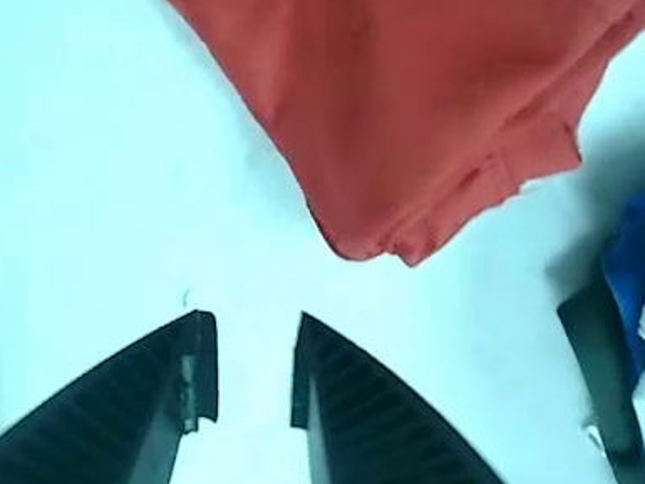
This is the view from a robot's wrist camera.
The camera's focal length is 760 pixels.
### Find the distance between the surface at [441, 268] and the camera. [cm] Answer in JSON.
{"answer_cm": 23.2}

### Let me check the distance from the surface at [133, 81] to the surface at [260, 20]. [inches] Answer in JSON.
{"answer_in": 1.6}

